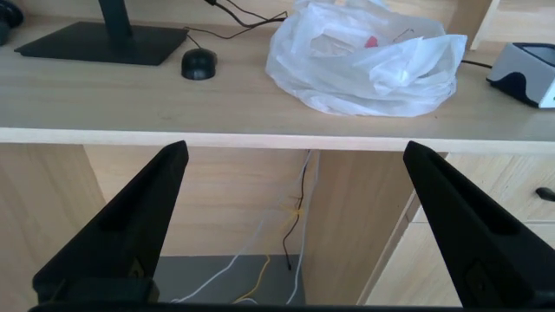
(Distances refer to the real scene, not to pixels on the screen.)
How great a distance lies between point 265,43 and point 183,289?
0.993 metres

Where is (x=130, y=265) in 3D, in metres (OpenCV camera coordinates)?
(-0.040, 0.028, 0.077)

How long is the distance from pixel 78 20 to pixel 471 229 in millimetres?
825

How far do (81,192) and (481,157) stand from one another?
995mm

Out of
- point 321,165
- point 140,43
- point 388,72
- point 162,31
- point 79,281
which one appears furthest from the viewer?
point 321,165

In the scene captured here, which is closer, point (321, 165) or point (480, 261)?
point (480, 261)

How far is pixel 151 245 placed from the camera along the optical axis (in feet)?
0.302

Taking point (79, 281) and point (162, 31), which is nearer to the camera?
point (79, 281)

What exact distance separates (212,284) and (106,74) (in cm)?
96.2

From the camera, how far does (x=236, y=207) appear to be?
107.3 centimetres

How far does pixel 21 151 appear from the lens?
0.642 meters

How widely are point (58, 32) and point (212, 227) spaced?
80.4cm

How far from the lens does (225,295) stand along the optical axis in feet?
3.719

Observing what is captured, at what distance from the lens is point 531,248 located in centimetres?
7.5

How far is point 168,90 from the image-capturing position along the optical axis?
39.5 centimetres

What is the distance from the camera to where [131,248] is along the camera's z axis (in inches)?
3.05

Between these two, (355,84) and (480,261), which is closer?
(480,261)

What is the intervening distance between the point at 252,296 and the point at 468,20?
1.129m

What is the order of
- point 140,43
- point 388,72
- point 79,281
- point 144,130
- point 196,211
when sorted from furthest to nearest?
1. point 196,211
2. point 140,43
3. point 144,130
4. point 388,72
5. point 79,281

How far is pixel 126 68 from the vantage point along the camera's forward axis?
44.7 centimetres

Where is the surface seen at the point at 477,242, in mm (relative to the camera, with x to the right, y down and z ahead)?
(58, 23, 83)

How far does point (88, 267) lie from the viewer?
0.069m

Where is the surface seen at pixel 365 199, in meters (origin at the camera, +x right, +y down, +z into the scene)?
(0.180, 0.075, 0.583)
